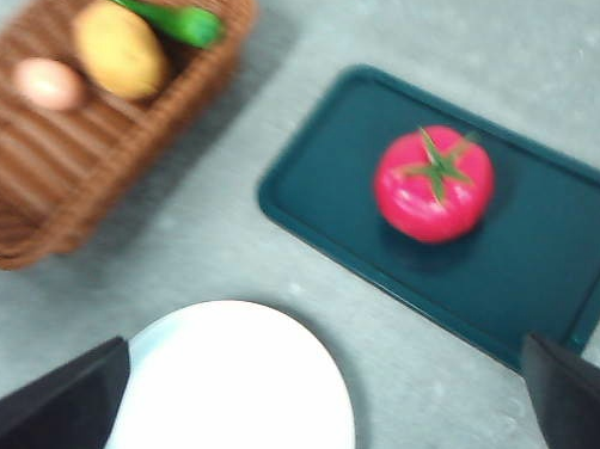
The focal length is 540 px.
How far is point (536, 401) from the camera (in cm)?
11.5
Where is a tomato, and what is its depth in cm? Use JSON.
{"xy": [434, 177], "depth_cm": 35.2}
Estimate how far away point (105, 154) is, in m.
0.471
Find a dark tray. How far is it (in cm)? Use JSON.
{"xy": [540, 266], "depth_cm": 38.6}
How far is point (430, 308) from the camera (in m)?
0.382
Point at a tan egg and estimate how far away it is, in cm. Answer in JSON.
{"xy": [49, 84], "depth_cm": 45.7}
